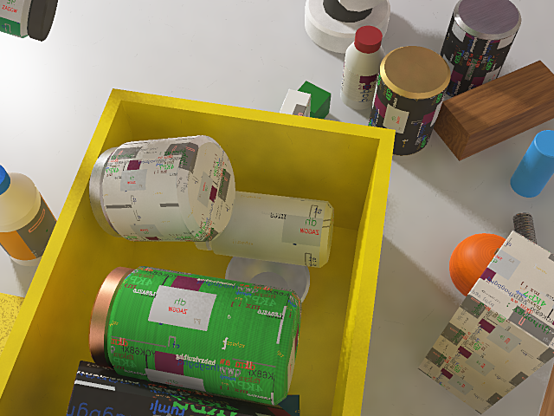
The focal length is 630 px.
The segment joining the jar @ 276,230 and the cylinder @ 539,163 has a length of 0.29 meters.
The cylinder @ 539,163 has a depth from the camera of 0.67 meters.
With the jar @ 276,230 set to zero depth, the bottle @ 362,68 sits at 0.14 meters.
